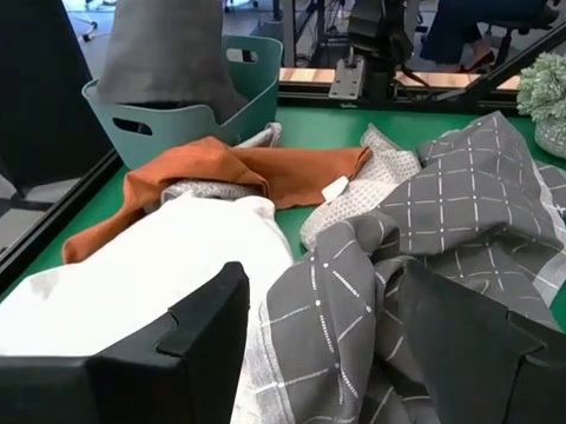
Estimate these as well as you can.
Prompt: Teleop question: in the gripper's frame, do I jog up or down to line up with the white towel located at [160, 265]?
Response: down

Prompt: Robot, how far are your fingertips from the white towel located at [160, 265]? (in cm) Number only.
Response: 20.9

